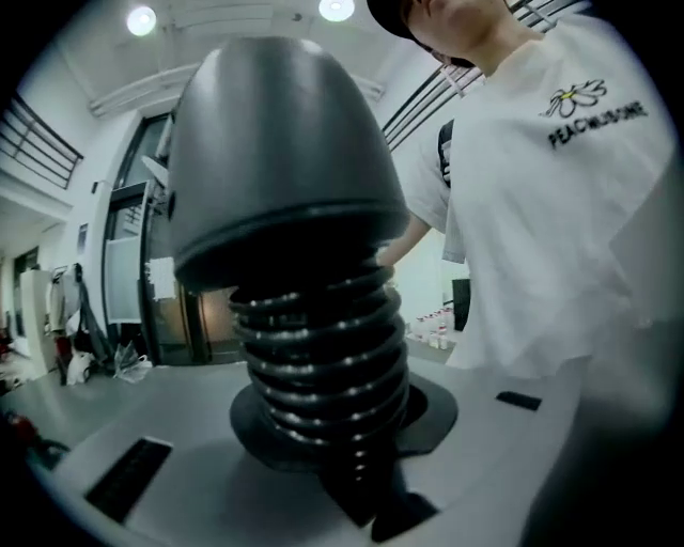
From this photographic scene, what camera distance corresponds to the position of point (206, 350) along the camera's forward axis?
1.813m

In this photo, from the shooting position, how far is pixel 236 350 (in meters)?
2.009
